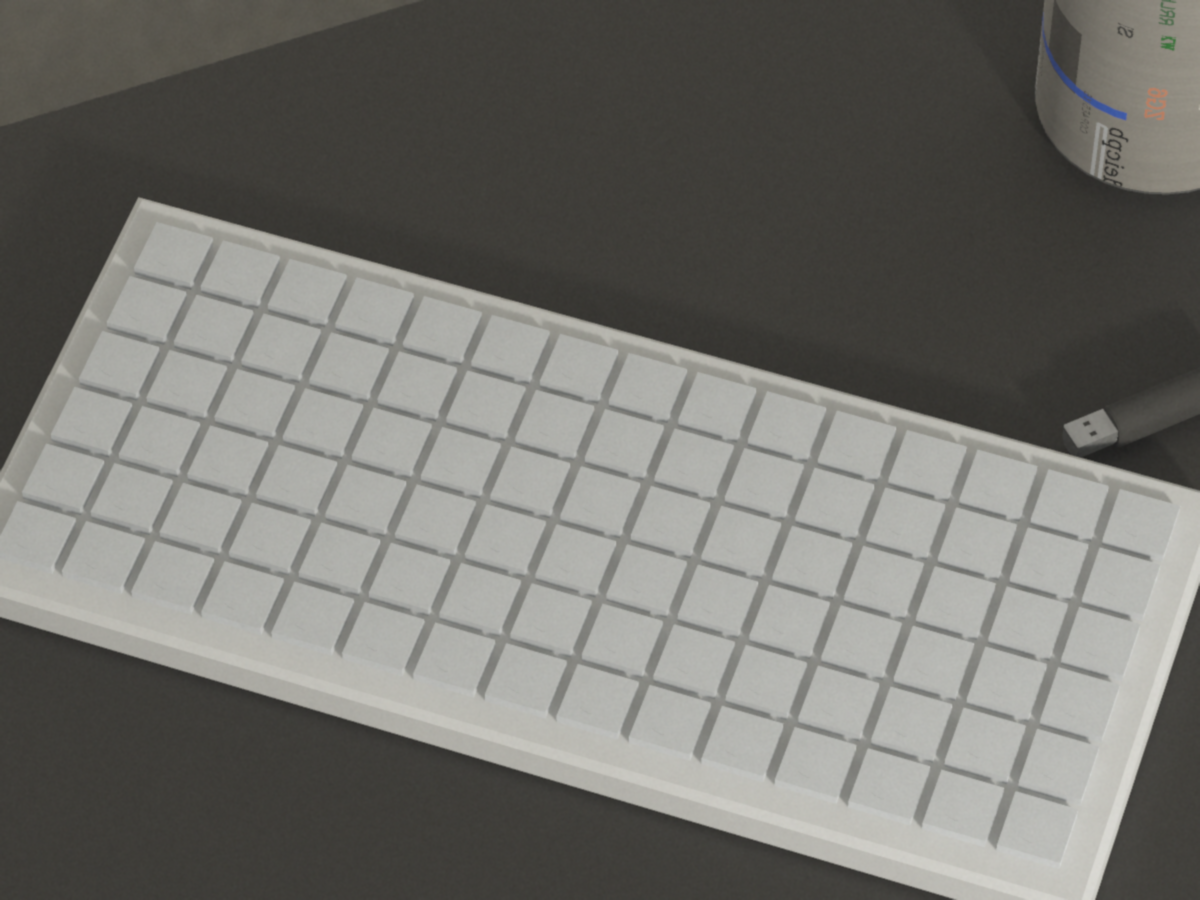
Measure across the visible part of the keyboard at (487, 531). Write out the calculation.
True span ≈ 30.1 cm
Edges: (34, 406), (1154, 716)
Span in pixels = √((1154 − 34)² + (716 − 406)²) = 1162 px
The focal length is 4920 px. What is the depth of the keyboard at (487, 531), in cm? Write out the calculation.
Distance = focal length × true span ÷ span in pixels = 4920 × 30.1 ÷ 1162 = 127.4 cm
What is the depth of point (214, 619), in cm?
124.2
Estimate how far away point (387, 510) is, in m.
1.259
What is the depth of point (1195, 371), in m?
1.289
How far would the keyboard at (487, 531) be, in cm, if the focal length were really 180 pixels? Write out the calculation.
Distance = focal length × true span ÷ span in pixels = 180 × 30.1 ÷ 1162 = 4.7 cm
